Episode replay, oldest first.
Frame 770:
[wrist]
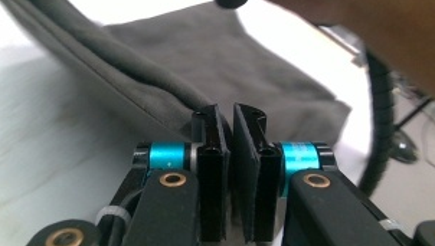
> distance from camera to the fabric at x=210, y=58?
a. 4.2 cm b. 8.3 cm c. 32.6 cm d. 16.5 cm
c
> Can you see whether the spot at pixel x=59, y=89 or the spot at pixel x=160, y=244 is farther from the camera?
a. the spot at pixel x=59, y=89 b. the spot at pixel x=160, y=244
a
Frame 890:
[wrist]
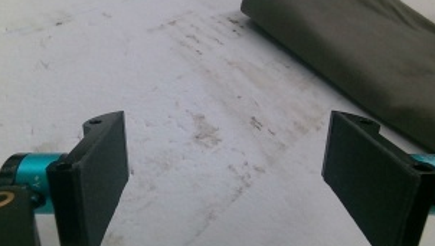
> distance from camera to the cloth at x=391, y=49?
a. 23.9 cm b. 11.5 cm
a
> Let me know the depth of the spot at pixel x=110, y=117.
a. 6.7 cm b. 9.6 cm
b
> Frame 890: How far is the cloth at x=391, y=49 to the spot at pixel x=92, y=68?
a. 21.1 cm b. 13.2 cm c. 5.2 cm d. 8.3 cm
a
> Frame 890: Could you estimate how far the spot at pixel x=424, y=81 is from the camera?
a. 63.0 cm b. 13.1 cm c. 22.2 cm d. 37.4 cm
c
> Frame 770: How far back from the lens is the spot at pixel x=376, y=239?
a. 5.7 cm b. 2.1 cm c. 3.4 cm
a
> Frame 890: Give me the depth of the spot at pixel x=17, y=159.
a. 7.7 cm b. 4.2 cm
a
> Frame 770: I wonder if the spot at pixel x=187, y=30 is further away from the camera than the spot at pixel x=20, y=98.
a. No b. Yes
b
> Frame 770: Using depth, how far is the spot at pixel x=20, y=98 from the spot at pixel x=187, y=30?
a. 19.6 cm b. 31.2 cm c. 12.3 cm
a
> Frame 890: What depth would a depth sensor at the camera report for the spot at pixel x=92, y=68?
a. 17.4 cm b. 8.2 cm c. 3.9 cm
a
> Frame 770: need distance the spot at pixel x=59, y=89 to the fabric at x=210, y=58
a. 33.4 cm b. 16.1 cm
b
